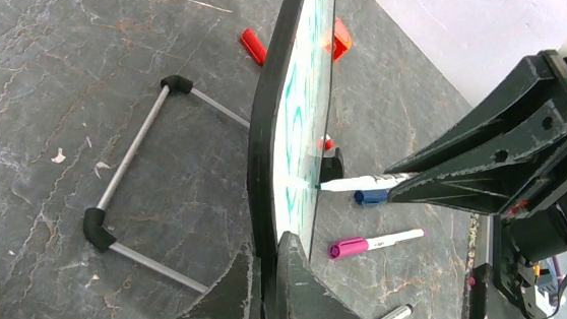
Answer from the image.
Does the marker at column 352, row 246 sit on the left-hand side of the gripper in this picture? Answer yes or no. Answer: No.
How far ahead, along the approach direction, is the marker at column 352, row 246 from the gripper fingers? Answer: Roughly 11.7 cm.
